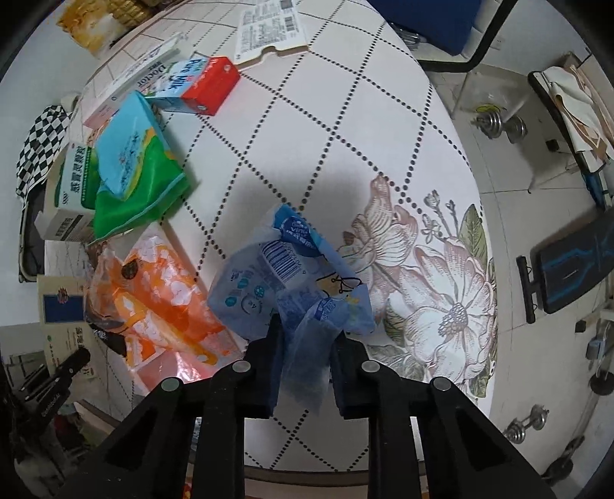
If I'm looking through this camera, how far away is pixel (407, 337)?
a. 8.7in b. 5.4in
b

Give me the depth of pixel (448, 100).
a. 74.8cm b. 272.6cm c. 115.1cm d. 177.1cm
a

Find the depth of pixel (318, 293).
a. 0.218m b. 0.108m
b

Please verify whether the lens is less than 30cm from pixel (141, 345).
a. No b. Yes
b

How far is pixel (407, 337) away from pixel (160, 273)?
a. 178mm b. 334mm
a

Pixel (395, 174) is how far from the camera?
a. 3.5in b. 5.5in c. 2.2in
b

